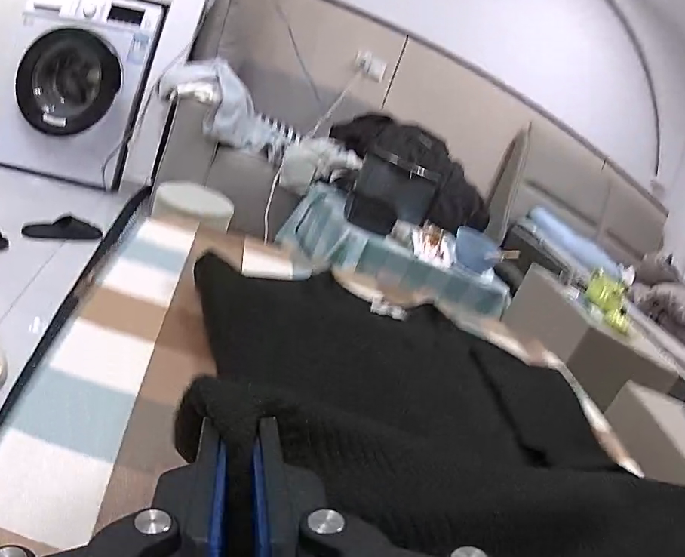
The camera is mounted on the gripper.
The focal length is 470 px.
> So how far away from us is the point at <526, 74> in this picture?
276 centimeters
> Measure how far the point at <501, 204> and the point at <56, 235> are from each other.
259 centimeters
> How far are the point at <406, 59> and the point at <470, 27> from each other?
52 centimeters
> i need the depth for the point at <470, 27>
258 centimeters
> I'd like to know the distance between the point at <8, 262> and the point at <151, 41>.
117 centimeters
